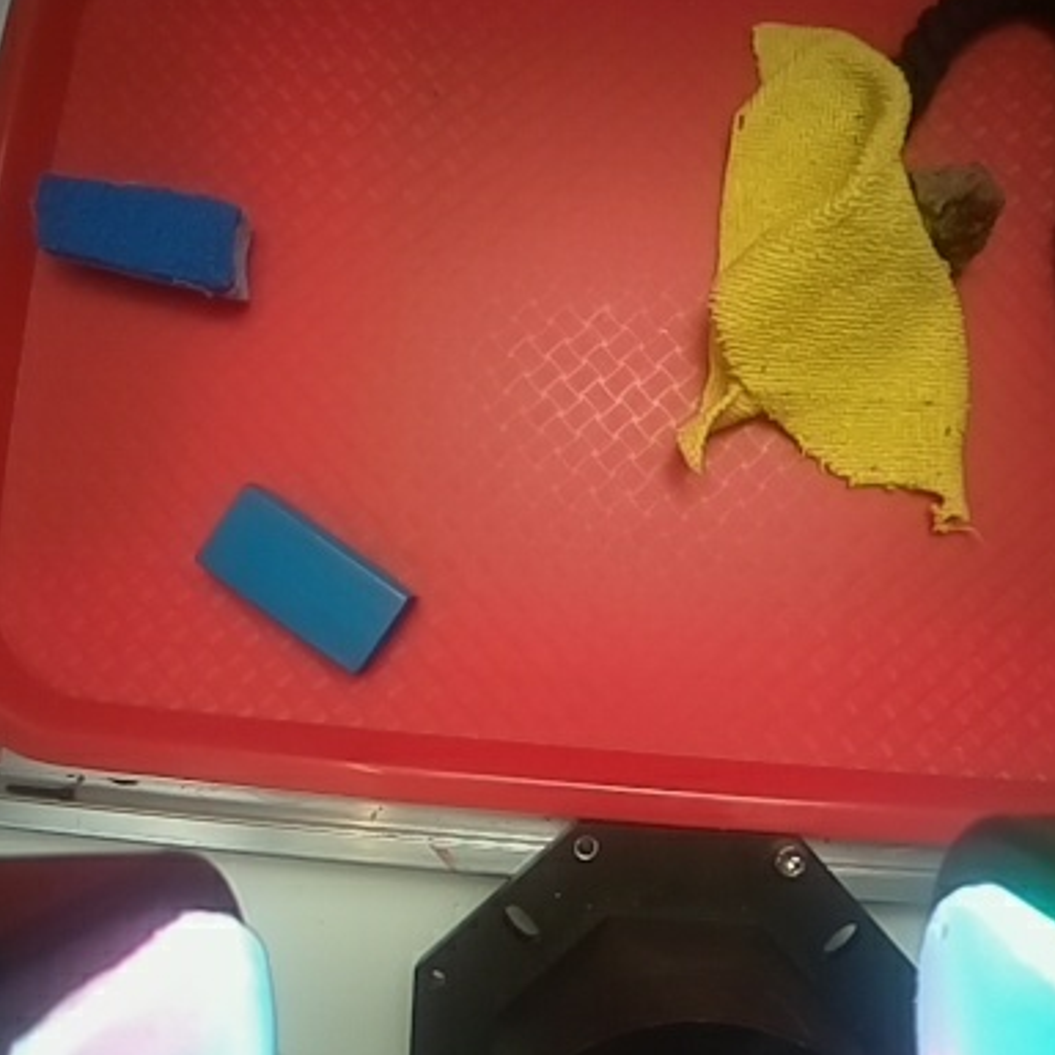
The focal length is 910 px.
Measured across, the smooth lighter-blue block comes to 3 centimetres.
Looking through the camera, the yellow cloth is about 28 centimetres away.
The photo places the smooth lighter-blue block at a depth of 29 centimetres.
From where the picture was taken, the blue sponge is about 29 centimetres away.
